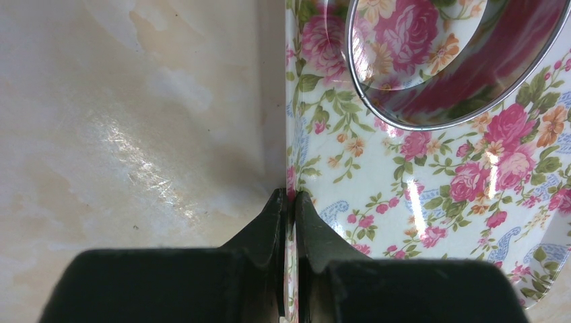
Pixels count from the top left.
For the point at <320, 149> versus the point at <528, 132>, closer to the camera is the point at <320, 149>.
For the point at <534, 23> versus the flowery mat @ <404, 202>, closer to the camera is the point at <534, 23>.
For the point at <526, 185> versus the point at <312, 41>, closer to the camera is the point at <312, 41>.
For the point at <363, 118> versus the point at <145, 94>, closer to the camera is the point at <145, 94>.
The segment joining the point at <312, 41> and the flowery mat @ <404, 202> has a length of 10.6 centimeters.
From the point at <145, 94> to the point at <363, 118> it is 9.5 centimeters.
